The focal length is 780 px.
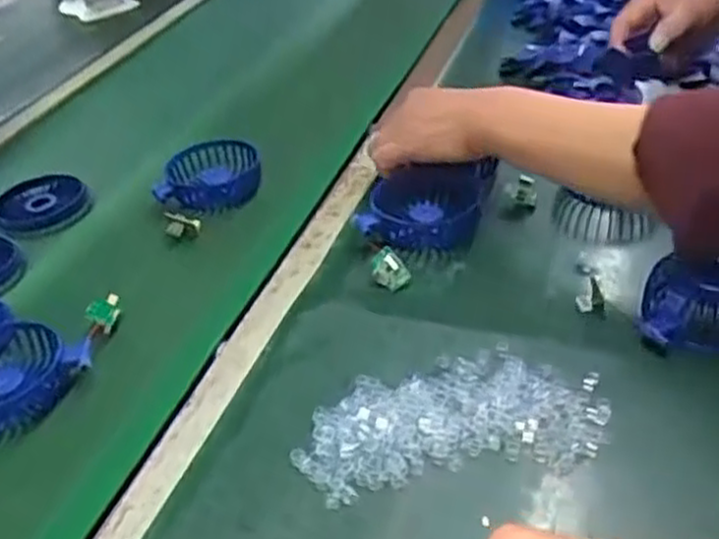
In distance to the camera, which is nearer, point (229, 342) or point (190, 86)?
point (229, 342)

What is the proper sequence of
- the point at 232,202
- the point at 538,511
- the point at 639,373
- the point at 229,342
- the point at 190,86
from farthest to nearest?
the point at 190,86 > the point at 232,202 > the point at 229,342 > the point at 639,373 > the point at 538,511

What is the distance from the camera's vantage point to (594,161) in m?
0.532

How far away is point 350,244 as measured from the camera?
0.633 m

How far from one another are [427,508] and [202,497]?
0.130 m

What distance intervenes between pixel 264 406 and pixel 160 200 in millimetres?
289

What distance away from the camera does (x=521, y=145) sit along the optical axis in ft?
1.876

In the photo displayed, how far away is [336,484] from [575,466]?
13.9 cm

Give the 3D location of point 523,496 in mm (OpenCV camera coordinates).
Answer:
(93, 128, 438)

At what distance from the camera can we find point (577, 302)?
56.0cm

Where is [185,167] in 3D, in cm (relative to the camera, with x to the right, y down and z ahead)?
(-16.6, -9.7, 75.1)

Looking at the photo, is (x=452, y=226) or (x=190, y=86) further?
(x=190, y=86)

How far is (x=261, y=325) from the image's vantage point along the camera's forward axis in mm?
574

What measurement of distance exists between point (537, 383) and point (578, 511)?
0.089 metres

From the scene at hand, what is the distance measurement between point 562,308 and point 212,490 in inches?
10.86

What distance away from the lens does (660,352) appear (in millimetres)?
509

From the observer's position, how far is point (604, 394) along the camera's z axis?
1.574 ft

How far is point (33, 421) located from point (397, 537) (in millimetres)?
267

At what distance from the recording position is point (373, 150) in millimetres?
686

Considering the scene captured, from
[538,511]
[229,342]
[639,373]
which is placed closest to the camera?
[538,511]

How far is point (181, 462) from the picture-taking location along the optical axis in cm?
47.8

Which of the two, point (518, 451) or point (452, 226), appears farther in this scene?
point (452, 226)

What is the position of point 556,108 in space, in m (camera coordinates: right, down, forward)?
(0.145, -0.118, 0.567)
